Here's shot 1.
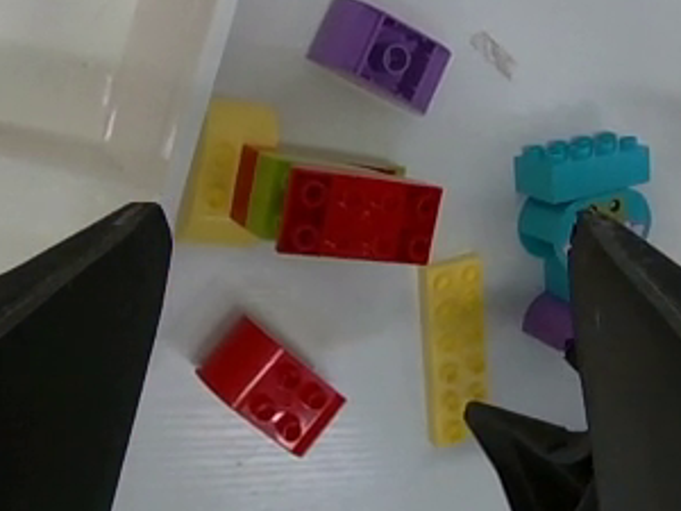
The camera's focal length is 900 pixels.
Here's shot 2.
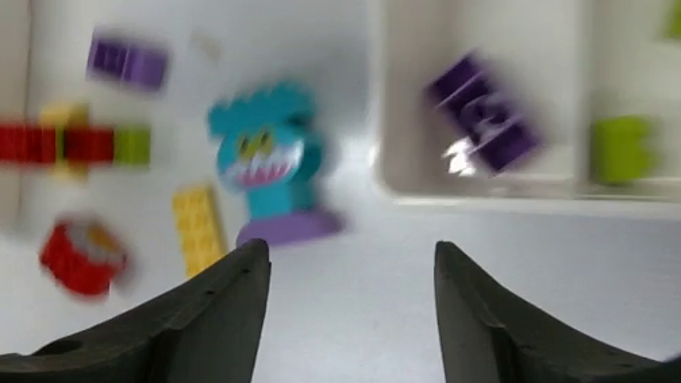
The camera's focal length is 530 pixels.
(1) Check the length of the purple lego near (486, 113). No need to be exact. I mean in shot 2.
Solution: Measured along its longest side, the purple lego near (486, 113) is about 64 mm.
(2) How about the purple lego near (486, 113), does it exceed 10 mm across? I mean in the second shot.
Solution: Yep
